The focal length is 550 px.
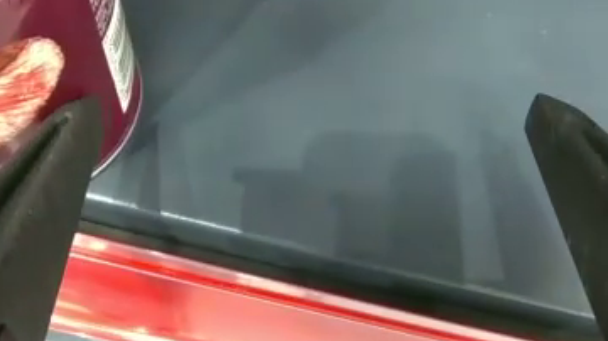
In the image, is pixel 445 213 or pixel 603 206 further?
pixel 445 213

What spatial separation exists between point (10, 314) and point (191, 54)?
0.106 meters

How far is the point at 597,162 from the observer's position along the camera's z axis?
0.102m

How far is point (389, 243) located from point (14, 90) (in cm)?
10.6

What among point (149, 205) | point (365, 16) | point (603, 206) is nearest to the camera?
point (603, 206)

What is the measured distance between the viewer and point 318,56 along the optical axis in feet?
0.580

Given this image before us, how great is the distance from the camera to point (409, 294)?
16.3 centimetres

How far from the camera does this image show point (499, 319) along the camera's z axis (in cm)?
16.6

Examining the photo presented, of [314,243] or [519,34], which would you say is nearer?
[314,243]

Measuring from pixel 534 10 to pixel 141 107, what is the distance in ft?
0.462

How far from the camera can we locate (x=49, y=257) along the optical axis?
0.094 metres

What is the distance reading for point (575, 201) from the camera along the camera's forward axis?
4.28 inches

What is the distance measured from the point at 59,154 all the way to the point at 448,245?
0.110 meters

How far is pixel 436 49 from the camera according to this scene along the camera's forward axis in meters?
0.186

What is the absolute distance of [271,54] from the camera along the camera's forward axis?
0.571 ft

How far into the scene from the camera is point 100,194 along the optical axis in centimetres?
15.8

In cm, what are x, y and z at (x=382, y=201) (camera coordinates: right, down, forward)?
(2.2, 0.9, 16.4)

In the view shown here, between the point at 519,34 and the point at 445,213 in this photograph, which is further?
the point at 519,34

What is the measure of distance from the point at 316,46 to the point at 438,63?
0.040 metres

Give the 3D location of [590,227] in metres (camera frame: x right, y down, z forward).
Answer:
(0.051, 0.010, 0.104)

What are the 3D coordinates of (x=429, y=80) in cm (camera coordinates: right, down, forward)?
(4.0, -2.9, 18.0)

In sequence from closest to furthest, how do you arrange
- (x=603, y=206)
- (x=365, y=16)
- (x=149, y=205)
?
1. (x=603, y=206)
2. (x=149, y=205)
3. (x=365, y=16)
